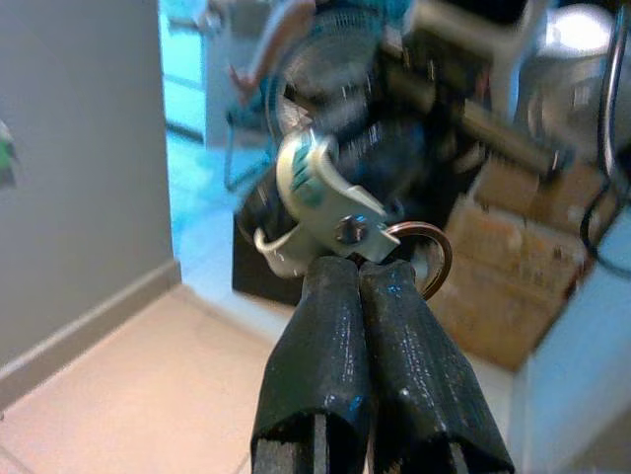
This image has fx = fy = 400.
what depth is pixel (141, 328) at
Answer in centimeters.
The depth is 109.3 centimeters.
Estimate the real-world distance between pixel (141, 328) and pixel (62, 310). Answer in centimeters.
Somewhere around 20.4 centimeters.
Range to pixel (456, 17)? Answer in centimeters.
It's roughly 13.7 centimeters from the lens.
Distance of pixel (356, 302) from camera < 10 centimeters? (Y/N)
Y
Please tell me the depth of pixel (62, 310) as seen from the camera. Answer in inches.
I'd say 37.4 inches.
